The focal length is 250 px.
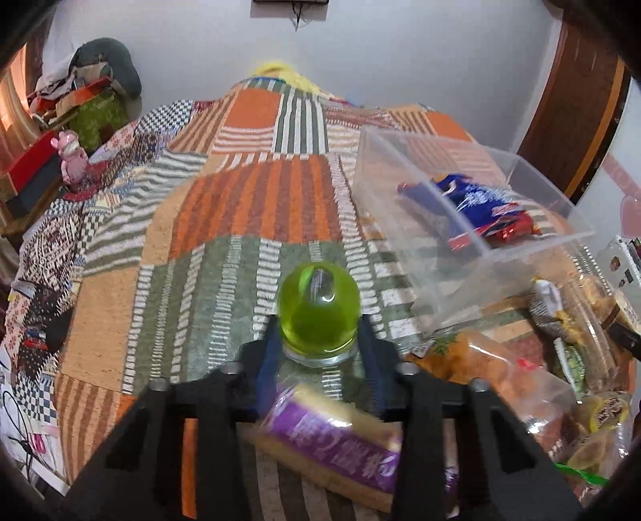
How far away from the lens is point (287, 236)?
201 millimetres

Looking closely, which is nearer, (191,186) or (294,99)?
(191,186)

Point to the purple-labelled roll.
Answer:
[337, 441]

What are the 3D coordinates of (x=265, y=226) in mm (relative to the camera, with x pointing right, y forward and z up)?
(-47, 202, 28)

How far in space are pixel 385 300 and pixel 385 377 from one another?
0.097 metres

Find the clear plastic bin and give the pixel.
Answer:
[473, 225]

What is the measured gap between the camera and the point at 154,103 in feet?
3.423

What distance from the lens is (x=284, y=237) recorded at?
200 millimetres

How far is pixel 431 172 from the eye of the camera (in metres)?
0.231

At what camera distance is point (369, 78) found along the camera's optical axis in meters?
1.206

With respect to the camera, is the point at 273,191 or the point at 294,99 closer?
the point at 273,191

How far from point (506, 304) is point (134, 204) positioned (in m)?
0.433

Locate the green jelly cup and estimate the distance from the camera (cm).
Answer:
[319, 311], 10.3 cm

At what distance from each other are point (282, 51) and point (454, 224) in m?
1.491

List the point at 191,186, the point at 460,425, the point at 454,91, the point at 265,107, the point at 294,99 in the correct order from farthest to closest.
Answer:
the point at 454,91
the point at 294,99
the point at 265,107
the point at 191,186
the point at 460,425

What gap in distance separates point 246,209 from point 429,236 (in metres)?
0.155

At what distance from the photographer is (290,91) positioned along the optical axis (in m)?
0.571

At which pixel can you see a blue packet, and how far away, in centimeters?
(477,200), 16.8 centimeters

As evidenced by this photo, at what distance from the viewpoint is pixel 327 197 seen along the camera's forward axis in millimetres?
242

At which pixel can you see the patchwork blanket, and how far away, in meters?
(240, 225), 0.197 meters

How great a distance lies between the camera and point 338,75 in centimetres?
118.1

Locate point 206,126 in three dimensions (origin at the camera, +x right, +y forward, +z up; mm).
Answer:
(-250, 436, 289)
